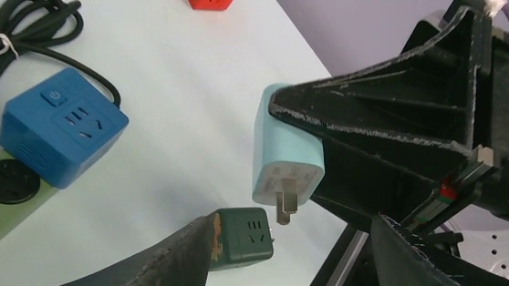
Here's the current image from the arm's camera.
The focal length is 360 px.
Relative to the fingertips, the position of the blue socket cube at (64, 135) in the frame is higher.
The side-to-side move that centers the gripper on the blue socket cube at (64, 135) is 16.2 centimetres to the left.
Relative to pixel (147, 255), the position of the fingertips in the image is higher.
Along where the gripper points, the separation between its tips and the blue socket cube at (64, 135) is 10.5 centimetres.
